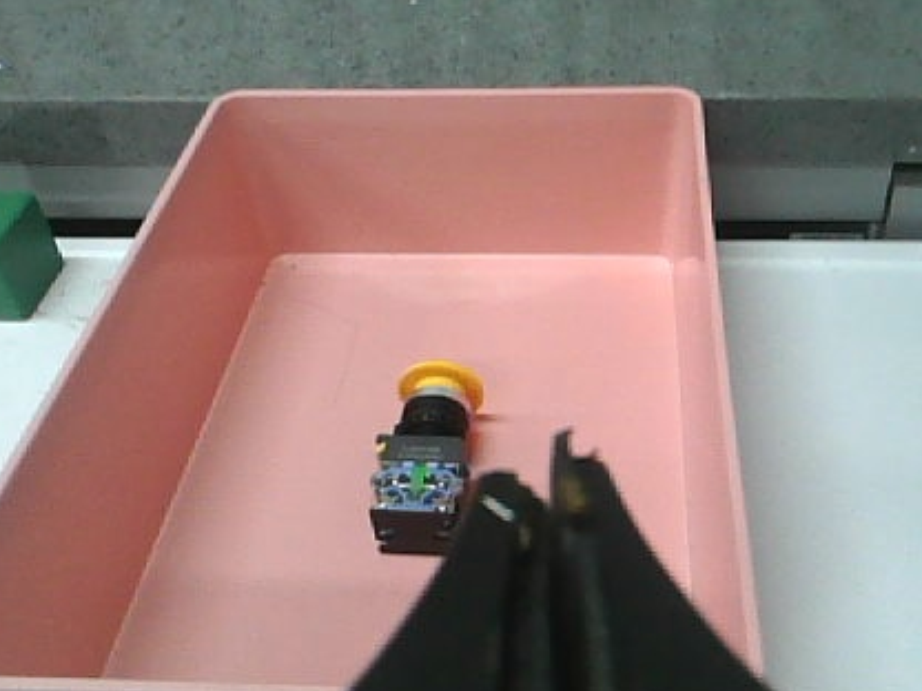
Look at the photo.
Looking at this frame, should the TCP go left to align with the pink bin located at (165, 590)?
yes

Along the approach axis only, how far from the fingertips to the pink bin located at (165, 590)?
263 mm

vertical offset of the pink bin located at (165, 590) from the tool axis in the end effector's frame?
208 mm down

